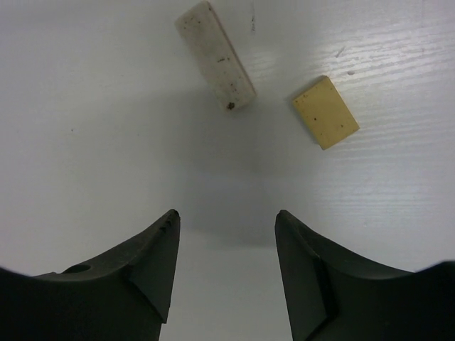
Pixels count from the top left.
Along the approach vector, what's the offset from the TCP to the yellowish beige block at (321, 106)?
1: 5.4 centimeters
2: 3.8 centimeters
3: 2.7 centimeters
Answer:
2: 3.8 centimeters
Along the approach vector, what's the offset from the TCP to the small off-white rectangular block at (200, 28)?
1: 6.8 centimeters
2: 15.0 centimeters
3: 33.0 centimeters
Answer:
1: 6.8 centimeters
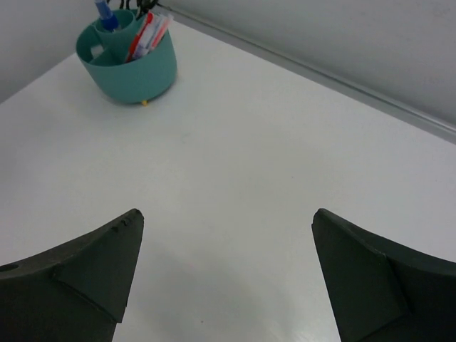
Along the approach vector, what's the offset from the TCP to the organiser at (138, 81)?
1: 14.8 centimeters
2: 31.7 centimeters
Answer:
2: 31.7 centimeters
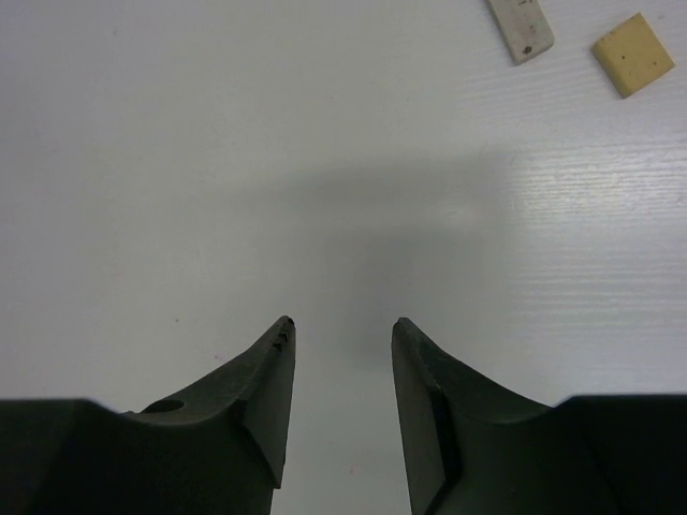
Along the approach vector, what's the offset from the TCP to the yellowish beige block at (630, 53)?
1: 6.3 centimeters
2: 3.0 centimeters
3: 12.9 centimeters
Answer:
3: 12.9 centimeters
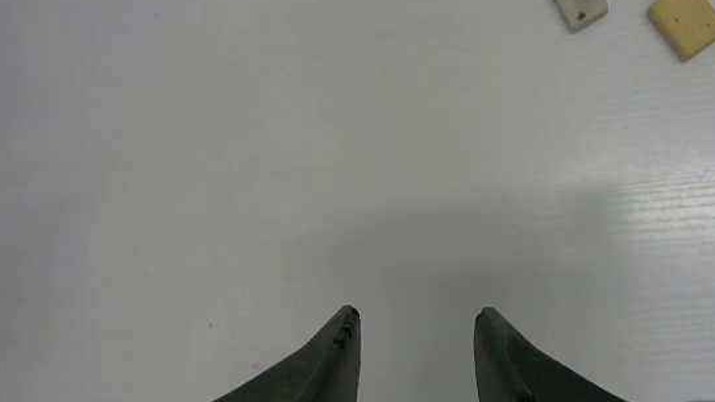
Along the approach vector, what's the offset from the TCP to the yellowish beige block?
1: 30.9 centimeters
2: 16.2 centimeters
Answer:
2: 16.2 centimeters
